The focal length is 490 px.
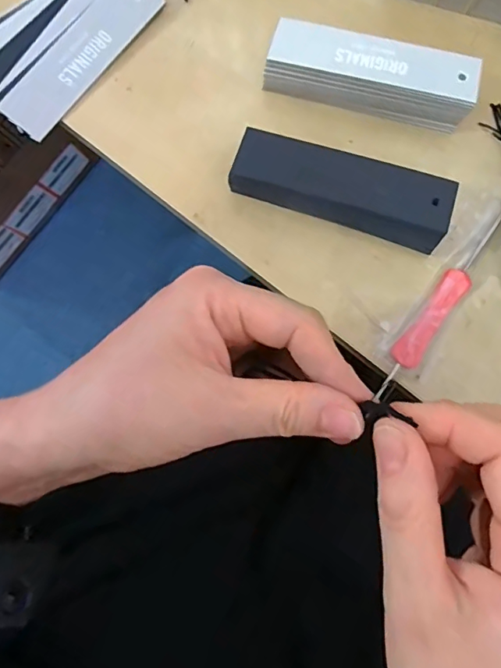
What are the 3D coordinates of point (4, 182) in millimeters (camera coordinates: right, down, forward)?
(-446, -283, 918)

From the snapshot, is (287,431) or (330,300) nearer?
(287,431)

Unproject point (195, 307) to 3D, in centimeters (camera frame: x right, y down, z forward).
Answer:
(-2.0, -1.1, 19.5)

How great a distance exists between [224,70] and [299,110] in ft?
0.19

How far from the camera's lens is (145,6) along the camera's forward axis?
1.011ft

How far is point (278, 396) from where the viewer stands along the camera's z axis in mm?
191

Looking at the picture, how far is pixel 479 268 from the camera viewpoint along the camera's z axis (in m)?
0.28

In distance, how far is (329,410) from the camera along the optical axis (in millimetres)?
193

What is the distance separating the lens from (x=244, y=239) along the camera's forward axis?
11.89 inches

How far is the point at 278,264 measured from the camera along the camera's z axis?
0.30 meters

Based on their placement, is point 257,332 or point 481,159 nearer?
point 257,332

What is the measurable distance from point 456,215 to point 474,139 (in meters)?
0.06

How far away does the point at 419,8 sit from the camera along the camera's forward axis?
11.99 inches

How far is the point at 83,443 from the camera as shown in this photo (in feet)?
0.65

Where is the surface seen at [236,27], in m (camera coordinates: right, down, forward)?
(-0.010, -0.210, 0.310)

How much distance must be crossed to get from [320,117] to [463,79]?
3.57 inches

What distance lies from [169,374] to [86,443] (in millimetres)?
40

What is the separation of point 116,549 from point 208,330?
24.4 centimetres

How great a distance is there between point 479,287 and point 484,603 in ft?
0.56

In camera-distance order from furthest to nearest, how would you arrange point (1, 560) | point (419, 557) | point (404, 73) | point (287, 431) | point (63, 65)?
point (63, 65), point (404, 73), point (1, 560), point (287, 431), point (419, 557)

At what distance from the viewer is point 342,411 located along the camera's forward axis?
191 mm

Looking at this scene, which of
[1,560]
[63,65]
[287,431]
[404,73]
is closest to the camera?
[287,431]

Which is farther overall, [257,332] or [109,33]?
[109,33]
